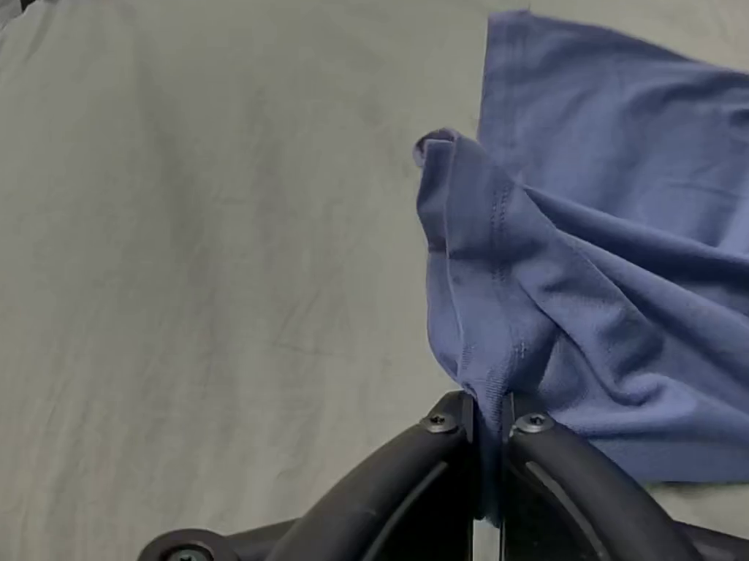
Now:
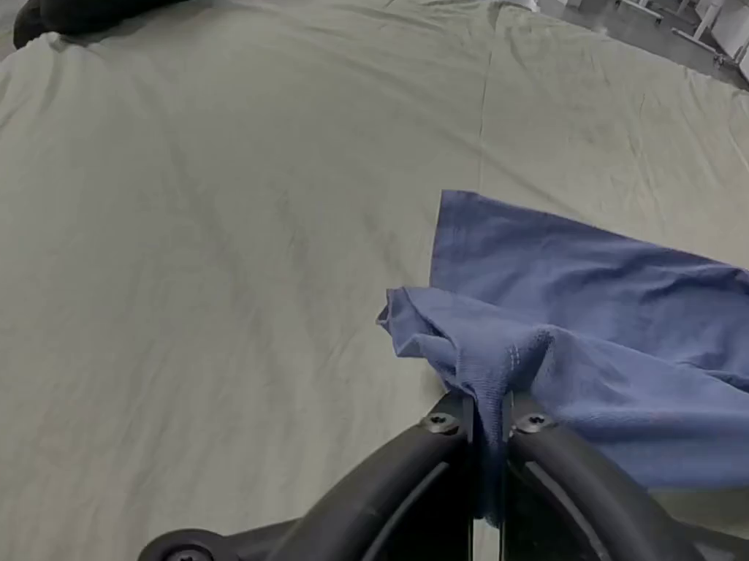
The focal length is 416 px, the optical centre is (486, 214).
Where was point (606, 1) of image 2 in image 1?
out of view
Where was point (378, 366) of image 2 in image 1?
[368, 319]
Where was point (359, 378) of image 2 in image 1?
[338, 338]
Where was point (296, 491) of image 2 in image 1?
[239, 512]
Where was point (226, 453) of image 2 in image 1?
[153, 449]
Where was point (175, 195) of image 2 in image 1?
[138, 111]
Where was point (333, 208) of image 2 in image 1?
[325, 98]
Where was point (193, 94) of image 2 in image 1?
[179, 5]
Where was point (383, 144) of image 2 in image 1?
[401, 22]
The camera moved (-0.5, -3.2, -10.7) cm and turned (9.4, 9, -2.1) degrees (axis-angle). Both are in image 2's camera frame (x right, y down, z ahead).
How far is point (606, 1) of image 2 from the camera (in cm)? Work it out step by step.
In image 1: out of view, so can't triangulate
Estimated depth: about 336.3 cm
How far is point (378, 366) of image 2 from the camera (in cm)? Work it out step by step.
In image 1: (368, 319)
Lens distortion: too large to triangulate
Estimated depth: about 24.9 cm
